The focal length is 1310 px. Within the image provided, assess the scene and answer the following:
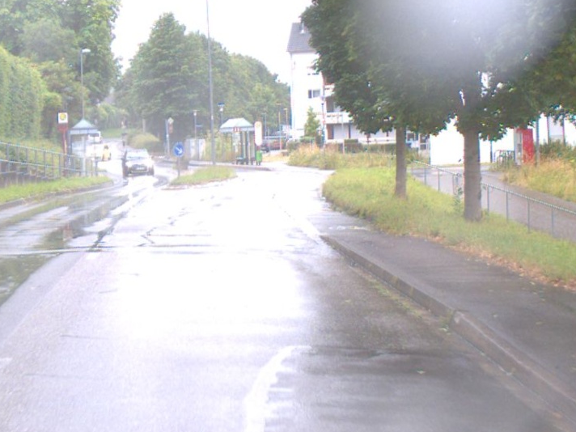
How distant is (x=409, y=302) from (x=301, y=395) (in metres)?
4.66

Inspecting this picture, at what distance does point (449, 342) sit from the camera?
10.3m

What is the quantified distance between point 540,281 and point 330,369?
510 centimetres

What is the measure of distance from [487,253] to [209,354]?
7.76m

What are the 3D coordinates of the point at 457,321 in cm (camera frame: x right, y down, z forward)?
(141, 84, 1113)

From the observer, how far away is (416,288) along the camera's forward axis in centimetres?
1321

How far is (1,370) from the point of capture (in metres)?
8.69

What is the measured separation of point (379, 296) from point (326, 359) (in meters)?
3.86

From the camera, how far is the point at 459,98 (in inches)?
1061

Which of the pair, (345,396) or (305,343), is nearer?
(345,396)

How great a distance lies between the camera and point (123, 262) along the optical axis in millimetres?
16555

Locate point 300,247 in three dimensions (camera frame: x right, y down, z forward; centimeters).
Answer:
(18, 44, 1952)

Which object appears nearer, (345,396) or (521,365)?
(345,396)

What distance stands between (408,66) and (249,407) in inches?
762

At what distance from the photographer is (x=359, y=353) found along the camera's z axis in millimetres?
9513

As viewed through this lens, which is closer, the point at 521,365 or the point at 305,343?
the point at 521,365

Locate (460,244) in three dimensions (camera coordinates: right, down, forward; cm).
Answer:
(233, 36, 1798)

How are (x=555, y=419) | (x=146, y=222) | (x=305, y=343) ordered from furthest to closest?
(x=146, y=222), (x=305, y=343), (x=555, y=419)

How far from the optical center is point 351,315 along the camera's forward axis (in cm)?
1148

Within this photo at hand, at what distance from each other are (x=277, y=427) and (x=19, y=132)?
60.2 m

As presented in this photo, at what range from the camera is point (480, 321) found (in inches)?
422

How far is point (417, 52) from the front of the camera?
25.6 meters

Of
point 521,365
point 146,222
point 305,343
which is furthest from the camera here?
point 146,222
